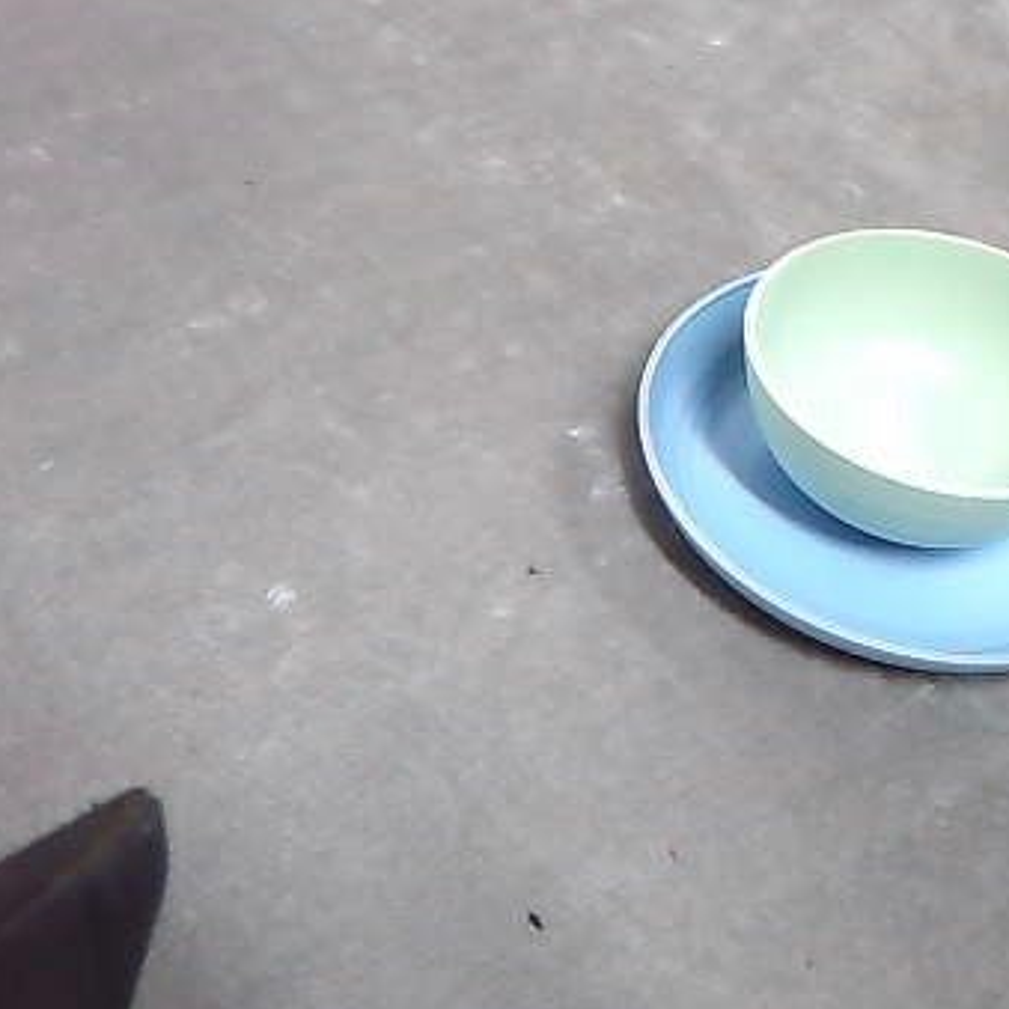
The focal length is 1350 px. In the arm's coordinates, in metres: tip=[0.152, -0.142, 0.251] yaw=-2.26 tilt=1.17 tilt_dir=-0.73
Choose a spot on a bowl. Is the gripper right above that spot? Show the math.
Bowl: at (945, 376)
Going straight down, the gripper lands: below the picture
Error right in the picture ≈ 0.126 m
Error up in the picture ≈ 0.341 m
Picture right, in the arm's axes = (cos(yaw), sin(yaw)) = (cos(-2.26), sin(-2.26)) = (-0.636, -0.772)
Picture up, in the arm's axes = (-sin(yaw), cos(yaw)) = (0.772, -0.636)
Move = error right × picture right + error up × picture up = 0.126 × (-0.636, -0.772) + 0.341 × (0.772, -0.636) = (0.183, -0.314) m
Target = tip + move = (0.152, -0.142) + (0.183, -0.314) = (0.335, -0.456) m
Length of the move = √(0.183² + (-0.314)²) = 0.363 m
Lined up (within 0.02 m)? 0.363 ≥ 0.02, so no
